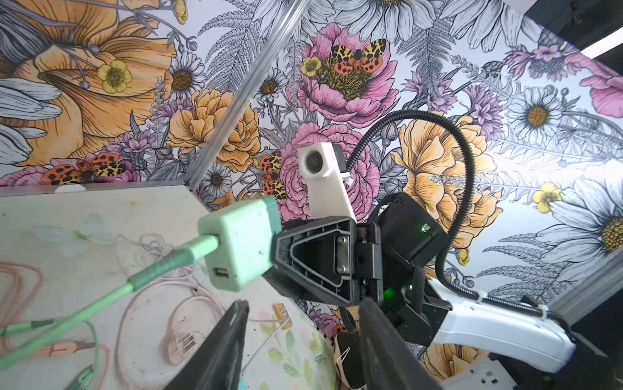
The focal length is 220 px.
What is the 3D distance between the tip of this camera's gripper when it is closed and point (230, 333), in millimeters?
32

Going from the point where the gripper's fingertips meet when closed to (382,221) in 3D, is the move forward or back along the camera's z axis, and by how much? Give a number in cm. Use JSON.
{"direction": "forward", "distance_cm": 16.2}

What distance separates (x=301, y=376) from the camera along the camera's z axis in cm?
49.7

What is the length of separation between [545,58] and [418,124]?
0.986ft

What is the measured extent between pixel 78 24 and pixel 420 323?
642mm

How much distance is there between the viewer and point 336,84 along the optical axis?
66.6cm

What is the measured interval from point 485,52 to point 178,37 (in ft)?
2.43

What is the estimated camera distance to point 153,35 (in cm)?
44.5

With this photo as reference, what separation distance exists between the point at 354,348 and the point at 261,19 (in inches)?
34.24

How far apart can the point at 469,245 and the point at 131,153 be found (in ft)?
3.06

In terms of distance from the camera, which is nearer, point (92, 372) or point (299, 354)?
point (92, 372)

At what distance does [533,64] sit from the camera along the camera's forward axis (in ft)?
1.73

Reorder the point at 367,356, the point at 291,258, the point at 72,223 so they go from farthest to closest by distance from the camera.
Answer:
the point at 72,223 > the point at 291,258 > the point at 367,356

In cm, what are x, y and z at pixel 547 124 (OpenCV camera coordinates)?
(58.8, -14.2, 52.7)

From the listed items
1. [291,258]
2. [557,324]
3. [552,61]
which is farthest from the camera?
[552,61]

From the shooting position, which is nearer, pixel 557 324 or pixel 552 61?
pixel 557 324

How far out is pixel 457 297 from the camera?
0.929ft

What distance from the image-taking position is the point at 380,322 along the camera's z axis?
80 mm

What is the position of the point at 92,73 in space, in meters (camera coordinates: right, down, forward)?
(-0.393, -0.198, 0.407)

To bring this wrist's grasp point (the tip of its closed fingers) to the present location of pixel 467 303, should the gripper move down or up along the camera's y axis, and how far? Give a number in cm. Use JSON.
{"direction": "down", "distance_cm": 8.7}

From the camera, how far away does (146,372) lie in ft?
1.08

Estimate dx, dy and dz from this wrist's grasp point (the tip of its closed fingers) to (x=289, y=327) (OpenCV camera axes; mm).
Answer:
(-37, 297, 488)

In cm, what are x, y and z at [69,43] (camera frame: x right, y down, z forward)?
(-38.6, -22.2, 35.9)

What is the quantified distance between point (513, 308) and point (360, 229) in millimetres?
265

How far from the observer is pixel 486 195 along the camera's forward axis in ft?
1.88

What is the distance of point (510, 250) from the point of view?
565 millimetres

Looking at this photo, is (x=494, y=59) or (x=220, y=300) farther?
(x=494, y=59)
